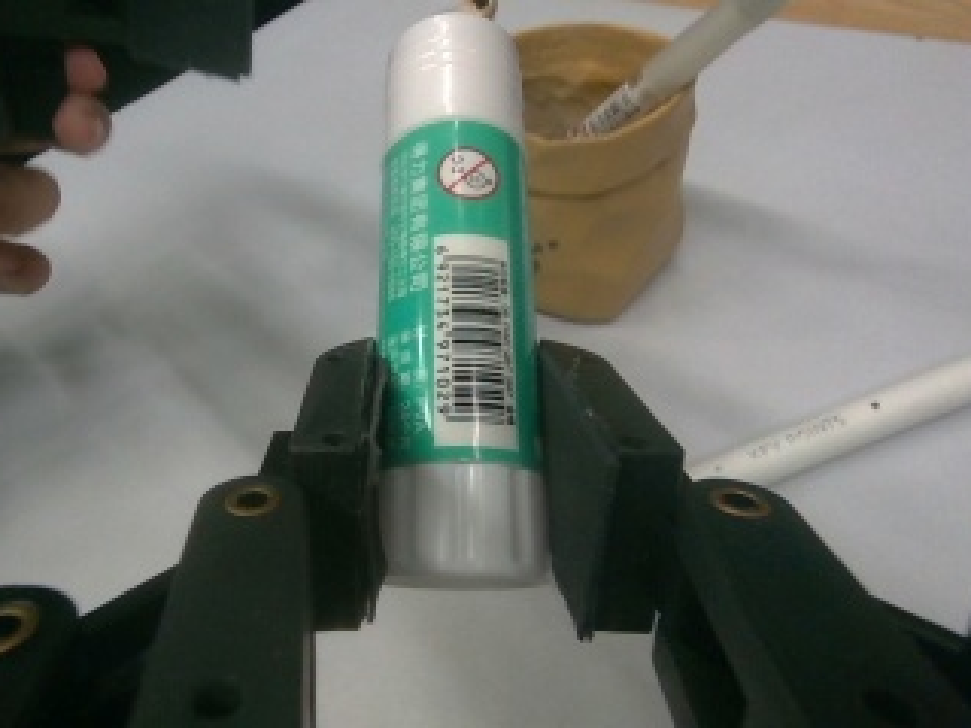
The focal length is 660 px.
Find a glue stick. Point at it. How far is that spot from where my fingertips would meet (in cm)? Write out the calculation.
Where the fingertips would meet: pixel (442, 402), depth ≈ 11.2 cm
Glue stick: pixel (459, 489), depth ≈ 7.5 cm
Ahead = object depth - fingertip depth = 7.5 - 11.2 = -3.7 cm
Right of the fingertips ≈ -0.1 cm
Down from the fingertips ≈ 0.8 cm
Total distance = √(ahead² + right² + down²) = √((-3.7)² + (-0.1)² + 0.8²) = 3.8 cm
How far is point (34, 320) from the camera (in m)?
0.321
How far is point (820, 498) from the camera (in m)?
0.179
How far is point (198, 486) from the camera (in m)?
0.232
